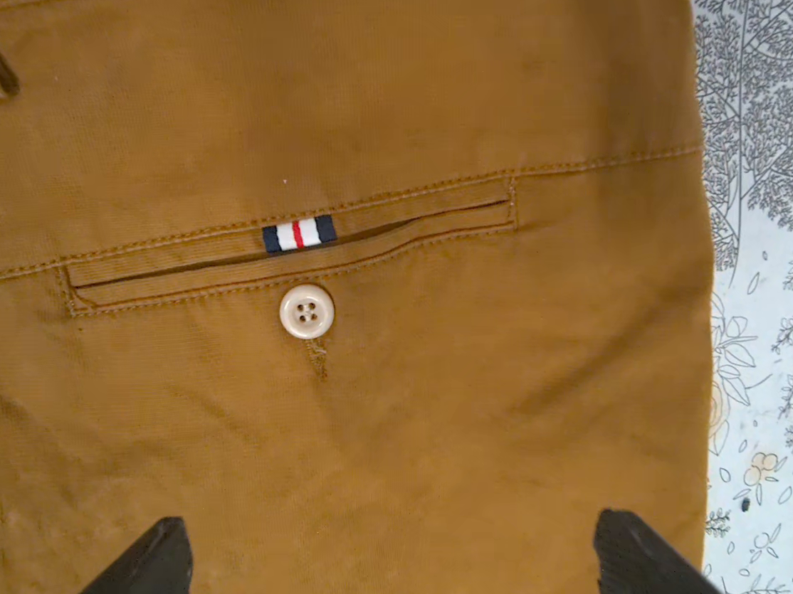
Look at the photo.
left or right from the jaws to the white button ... Left
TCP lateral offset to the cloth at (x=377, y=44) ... 0.002 meters to the left
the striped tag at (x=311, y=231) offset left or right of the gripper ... 0.023 meters to the left
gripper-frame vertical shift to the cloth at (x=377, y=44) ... 0.077 meters up
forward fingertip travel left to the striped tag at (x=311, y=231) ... 0.072 meters
